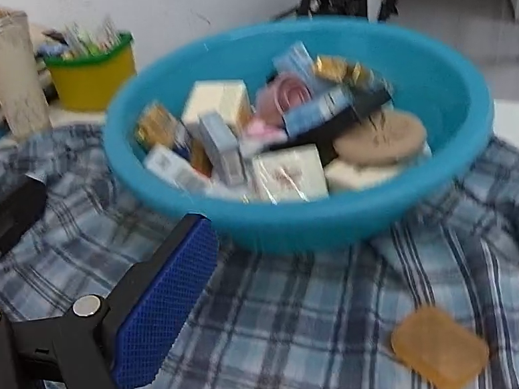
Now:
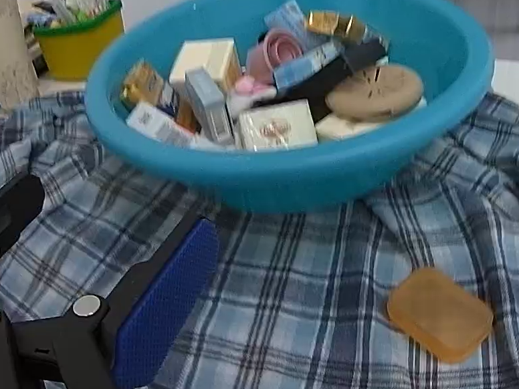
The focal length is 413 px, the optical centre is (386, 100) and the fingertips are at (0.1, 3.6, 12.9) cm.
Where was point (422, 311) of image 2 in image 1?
[423, 344]
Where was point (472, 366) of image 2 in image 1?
out of view
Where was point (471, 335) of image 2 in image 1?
[468, 367]
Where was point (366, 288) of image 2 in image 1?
[371, 324]
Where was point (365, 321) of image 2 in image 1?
[371, 354]
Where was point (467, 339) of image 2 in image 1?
[465, 371]
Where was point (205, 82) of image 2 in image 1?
[218, 125]
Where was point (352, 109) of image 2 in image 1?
[359, 155]
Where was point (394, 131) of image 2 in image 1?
[401, 181]
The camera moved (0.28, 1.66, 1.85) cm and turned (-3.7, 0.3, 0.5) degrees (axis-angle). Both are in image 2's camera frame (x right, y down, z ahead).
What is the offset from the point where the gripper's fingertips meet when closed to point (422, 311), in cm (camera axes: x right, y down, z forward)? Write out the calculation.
Same point in image 1: (423, 344)
Lens distortion: too large to triangulate
Depth by eye ≈ 21.3 cm
Right of the camera ≈ 2.1 cm
Down from the camera ≈ 12.1 cm
Offset = (right, down, depth) − fingertips = (2.1, 12.1, 21.3) − (0.1, 3.6, 12.9) = (2.0, 8.5, 8.4) cm
Between the fingers? no
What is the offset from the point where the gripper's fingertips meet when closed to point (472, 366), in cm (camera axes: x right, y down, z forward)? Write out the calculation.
Same point in image 1: out of view, so can't triangulate
Depth by eye ≈ 19.6 cm
Right of the camera ≈ 4.9 cm
Down from the camera ≈ 15.2 cm
Offset = (right, down, depth) − fingertips = (4.9, 15.2, 19.6) − (0.1, 3.6, 12.9) = (4.8, 11.6, 6.7) cm
Between the fingers? no
